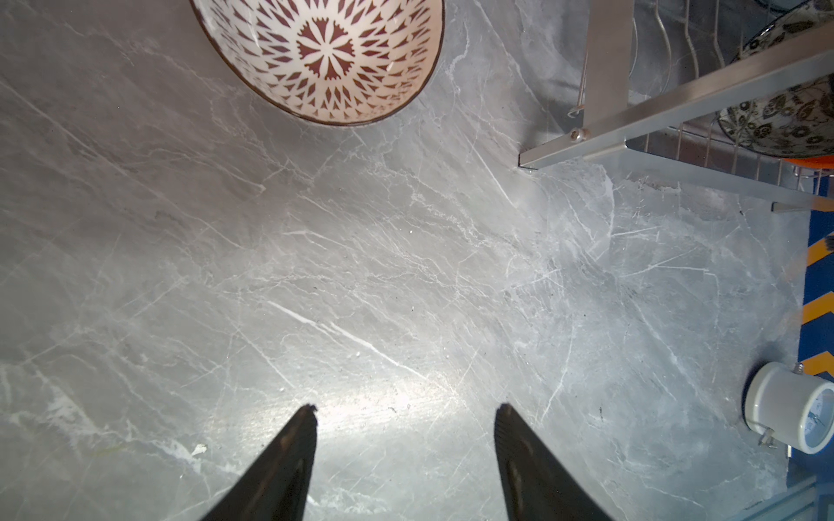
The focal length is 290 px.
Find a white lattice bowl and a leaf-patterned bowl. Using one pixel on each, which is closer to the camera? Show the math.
White lattice bowl: pixel (340, 60), depth ≈ 17.8 cm
Leaf-patterned bowl: pixel (754, 120), depth ≈ 27.4 cm
Comparison: 17.8 < 27.4
Answer: white lattice bowl
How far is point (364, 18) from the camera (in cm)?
17.7
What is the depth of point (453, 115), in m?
0.216
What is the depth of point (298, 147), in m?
0.184
